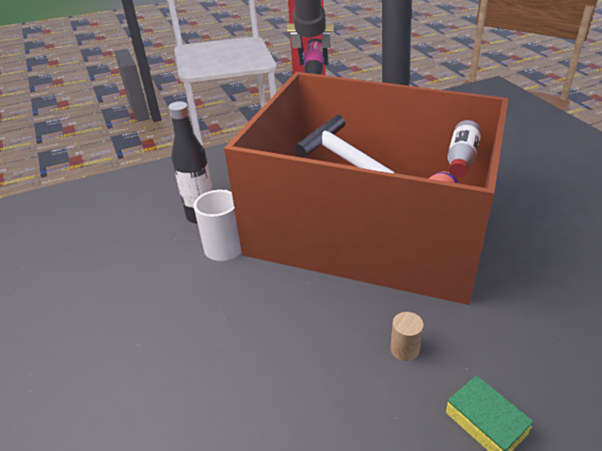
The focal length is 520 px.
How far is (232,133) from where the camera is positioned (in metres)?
2.878

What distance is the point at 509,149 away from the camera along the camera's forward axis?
3.858 feet

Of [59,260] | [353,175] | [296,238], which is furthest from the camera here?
[59,260]

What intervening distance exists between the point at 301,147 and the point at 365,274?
0.242 m

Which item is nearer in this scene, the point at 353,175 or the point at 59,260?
the point at 353,175

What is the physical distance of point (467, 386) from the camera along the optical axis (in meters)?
0.673

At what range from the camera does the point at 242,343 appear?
792mm

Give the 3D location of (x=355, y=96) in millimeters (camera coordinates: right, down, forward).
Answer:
(104, -247, 995)

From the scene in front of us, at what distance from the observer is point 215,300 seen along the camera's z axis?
86.4cm

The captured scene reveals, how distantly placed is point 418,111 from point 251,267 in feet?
1.376

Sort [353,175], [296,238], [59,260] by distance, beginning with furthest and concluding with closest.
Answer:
[59,260], [296,238], [353,175]

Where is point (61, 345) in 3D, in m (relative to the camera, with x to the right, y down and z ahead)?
(-0.355, 0.179, 0.811)

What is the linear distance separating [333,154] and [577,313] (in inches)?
21.77

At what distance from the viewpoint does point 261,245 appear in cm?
91.0

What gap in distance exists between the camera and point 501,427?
627 millimetres

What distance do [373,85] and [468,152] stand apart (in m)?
0.234

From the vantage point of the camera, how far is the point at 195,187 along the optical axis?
38.20 inches

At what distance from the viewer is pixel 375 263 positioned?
839mm

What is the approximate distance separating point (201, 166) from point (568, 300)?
0.663 meters

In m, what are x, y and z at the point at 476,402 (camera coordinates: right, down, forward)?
(0.224, 0.226, 0.654)

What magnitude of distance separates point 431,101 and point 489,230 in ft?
0.862
